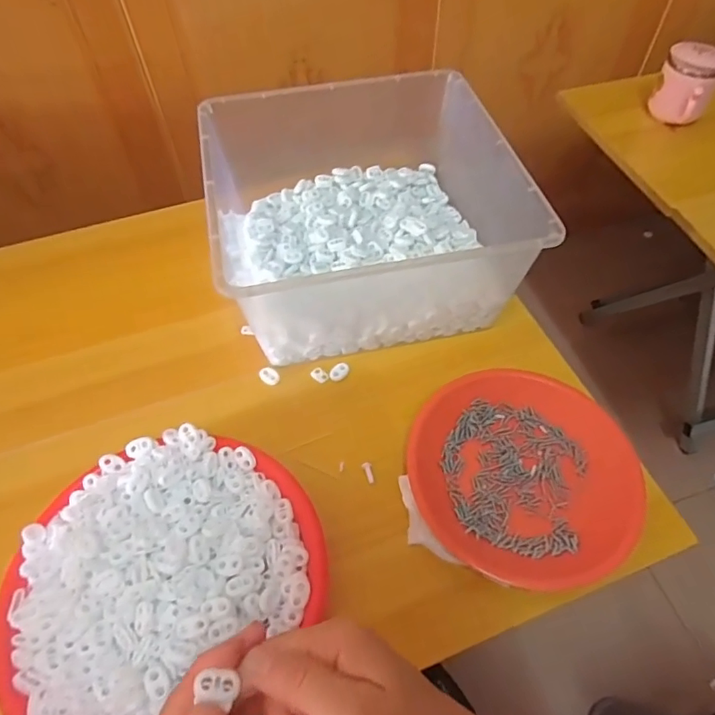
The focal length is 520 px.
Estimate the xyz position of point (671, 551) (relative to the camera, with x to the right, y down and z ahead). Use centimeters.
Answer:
(25.1, 15.5, 41.3)

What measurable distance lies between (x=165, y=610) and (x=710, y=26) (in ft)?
3.815

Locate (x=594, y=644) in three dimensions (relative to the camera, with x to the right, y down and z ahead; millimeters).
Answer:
(384, 465, 840)

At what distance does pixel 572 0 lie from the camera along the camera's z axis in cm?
82.0

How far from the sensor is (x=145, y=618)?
365mm

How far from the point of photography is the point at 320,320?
1.681 feet

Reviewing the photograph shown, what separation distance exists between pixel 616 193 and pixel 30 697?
103.6 cm

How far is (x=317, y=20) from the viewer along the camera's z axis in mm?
733

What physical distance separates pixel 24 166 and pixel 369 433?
659 millimetres

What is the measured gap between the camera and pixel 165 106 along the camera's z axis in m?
0.757

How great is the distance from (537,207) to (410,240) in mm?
150

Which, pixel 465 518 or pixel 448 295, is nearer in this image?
pixel 465 518

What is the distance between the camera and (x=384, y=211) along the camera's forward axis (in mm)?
616

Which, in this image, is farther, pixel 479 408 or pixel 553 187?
pixel 553 187

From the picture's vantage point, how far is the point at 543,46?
0.863 metres

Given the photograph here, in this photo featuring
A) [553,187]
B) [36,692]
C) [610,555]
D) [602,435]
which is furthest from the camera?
[553,187]

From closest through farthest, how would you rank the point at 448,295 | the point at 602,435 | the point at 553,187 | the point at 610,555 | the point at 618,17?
the point at 610,555
the point at 602,435
the point at 448,295
the point at 618,17
the point at 553,187

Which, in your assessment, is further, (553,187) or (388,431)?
(553,187)

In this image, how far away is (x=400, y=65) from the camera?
806 mm

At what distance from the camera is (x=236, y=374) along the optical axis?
1.831 feet

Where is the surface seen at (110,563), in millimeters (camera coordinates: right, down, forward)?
(-181, 151, 379)

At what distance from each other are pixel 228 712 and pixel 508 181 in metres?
0.480

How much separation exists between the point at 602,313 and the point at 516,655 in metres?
0.674
